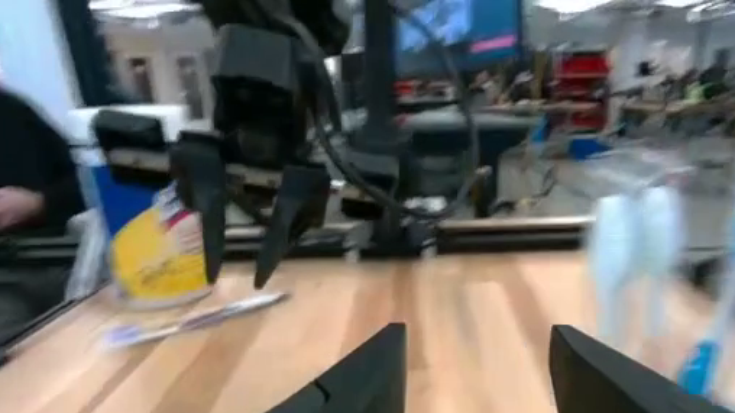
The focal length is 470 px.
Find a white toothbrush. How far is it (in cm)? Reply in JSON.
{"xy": [612, 241], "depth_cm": 15.8}
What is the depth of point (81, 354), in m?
0.432
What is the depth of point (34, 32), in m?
3.208
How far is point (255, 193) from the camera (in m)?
0.317
